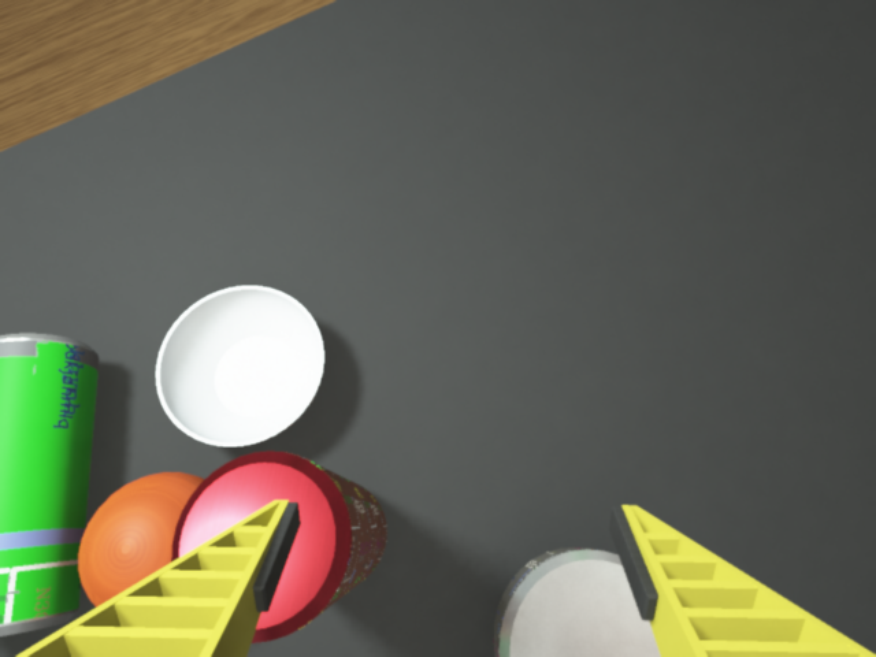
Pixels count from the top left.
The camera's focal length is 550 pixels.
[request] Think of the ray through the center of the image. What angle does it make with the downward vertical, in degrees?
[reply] Around 19 degrees
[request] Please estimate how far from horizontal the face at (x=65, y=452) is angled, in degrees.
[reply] Around 68 degrees
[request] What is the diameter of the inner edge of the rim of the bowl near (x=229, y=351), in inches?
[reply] Around 3 inches
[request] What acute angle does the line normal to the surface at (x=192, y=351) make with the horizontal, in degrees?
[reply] Around 36 degrees
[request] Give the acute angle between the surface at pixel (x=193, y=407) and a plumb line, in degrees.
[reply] Around 36 degrees
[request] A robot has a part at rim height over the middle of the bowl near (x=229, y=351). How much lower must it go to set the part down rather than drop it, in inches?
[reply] Around 1 inch
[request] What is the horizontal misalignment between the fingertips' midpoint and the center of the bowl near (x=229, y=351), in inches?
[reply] Around 5 inches
